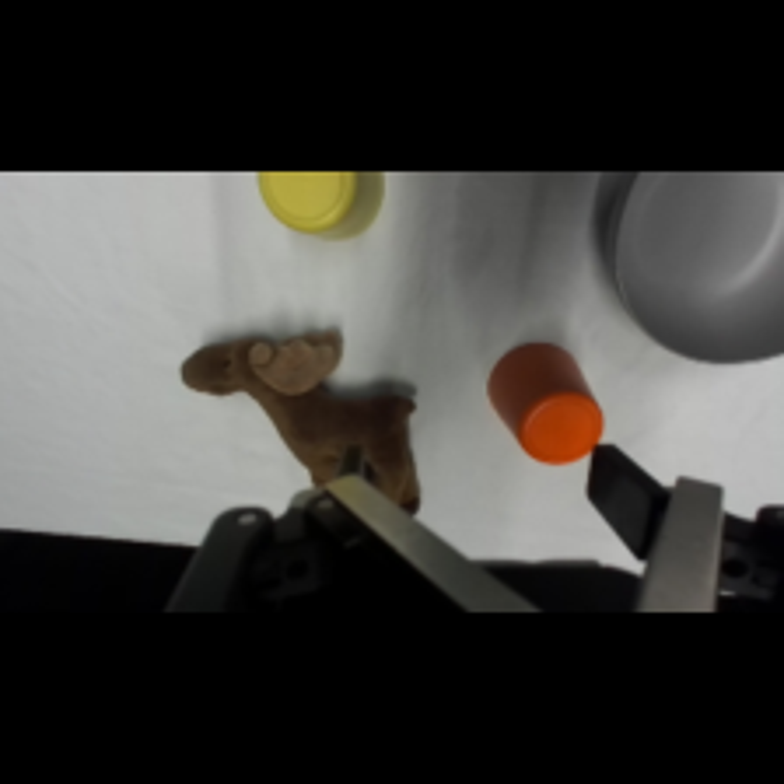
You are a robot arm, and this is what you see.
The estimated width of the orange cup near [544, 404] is 6.3 centimeters.
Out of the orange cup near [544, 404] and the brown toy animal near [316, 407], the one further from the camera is the brown toy animal.
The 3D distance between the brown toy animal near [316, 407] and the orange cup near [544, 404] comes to 17.1 centimeters.
